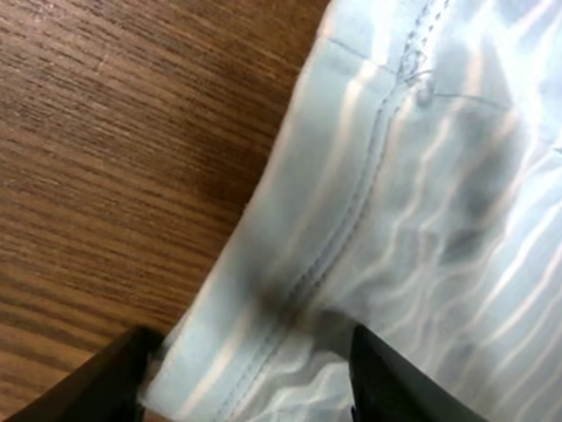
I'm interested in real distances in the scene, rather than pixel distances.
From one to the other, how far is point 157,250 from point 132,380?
0.030 m

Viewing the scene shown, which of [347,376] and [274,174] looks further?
[347,376]

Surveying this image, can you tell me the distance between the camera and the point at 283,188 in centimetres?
8.8

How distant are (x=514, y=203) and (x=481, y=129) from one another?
0.022 meters

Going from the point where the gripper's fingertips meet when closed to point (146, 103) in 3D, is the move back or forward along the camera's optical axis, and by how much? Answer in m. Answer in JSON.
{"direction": "back", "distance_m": 0.017}

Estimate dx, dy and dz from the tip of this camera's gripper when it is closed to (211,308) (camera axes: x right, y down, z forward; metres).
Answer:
(-0.009, -0.009, -0.001)

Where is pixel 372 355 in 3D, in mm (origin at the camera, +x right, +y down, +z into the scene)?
(19, 30, 80)

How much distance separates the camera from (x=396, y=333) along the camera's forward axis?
0.352ft

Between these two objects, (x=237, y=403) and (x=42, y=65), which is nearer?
(x=42, y=65)

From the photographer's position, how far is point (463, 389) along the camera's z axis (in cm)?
11.9

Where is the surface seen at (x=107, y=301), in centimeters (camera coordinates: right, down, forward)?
(-4.2, 2.2, 8.9)

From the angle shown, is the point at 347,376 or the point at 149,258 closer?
the point at 149,258

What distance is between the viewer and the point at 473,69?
8.7 centimetres

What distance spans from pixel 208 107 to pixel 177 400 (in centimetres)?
7.7

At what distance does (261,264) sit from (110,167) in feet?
0.135

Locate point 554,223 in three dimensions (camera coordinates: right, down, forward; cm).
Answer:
(7.2, 0.3, 10.5)

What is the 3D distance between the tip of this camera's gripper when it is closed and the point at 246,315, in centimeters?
0.7

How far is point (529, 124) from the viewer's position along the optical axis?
0.306 ft

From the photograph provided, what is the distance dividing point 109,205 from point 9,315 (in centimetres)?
3.8

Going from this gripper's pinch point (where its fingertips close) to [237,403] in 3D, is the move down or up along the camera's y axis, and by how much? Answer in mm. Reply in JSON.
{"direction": "down", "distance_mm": 19}

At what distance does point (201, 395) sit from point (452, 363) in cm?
7.3

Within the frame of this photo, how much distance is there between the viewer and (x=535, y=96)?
0.091 metres

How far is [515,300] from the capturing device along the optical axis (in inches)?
4.39

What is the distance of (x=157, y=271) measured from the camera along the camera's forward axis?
0.089 metres

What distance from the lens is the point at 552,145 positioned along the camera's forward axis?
0.096 m
